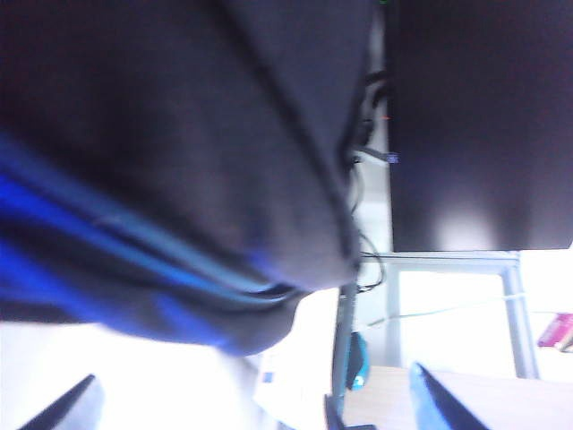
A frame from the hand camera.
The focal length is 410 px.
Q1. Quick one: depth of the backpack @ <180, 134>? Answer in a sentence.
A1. The camera is 3.2 inches from the backpack @ <180, 134>.

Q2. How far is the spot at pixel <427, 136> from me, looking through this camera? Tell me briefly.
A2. Maybe 22.8 inches.

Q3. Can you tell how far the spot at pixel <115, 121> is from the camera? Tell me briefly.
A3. Roughly 2.9 inches.

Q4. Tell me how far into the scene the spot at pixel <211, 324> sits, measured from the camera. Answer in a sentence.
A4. The depth is 5.3 inches.

